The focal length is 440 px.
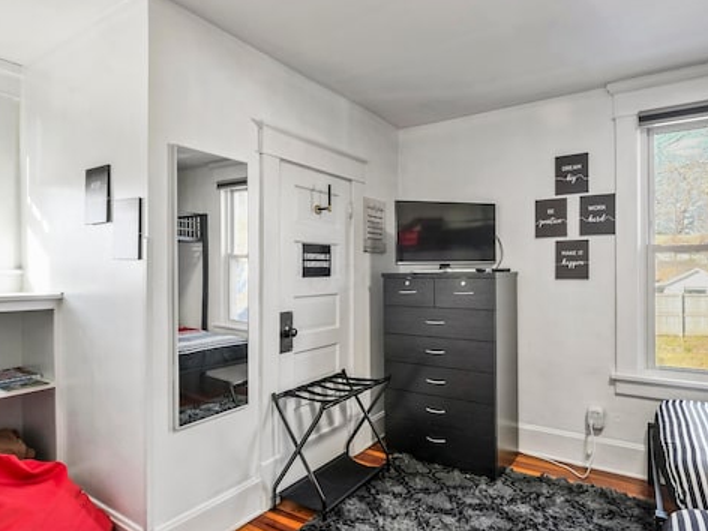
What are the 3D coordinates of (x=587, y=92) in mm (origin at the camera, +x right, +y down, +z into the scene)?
(1567, -1158, 2834)

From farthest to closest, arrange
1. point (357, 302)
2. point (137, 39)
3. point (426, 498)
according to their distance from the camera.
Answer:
point (357, 302)
point (426, 498)
point (137, 39)

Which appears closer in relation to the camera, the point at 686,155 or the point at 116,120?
the point at 116,120

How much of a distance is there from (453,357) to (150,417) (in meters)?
1.71

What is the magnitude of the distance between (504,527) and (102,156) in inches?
105

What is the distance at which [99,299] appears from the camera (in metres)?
2.27

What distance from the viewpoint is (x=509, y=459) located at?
2.82 meters

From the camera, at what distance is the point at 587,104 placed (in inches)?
112

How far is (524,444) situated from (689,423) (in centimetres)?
124

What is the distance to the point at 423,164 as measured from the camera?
358 centimetres

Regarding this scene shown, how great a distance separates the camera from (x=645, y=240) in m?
2.67

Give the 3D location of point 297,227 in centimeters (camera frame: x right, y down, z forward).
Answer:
(-32, -23, 274)

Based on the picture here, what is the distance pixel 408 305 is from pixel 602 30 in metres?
1.91

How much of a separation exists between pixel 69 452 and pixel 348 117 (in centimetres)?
256

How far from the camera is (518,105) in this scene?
3.11m

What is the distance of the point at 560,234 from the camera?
2.93 meters

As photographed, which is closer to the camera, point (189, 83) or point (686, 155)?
point (189, 83)

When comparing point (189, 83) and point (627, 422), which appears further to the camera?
point (627, 422)

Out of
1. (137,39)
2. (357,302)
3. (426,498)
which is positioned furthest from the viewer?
(357,302)

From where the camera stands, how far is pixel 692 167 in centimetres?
255

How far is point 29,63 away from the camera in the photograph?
2.75 metres

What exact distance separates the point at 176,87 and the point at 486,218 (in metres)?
2.01

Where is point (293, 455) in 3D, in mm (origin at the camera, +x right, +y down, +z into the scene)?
(-331, 1081, 2546)
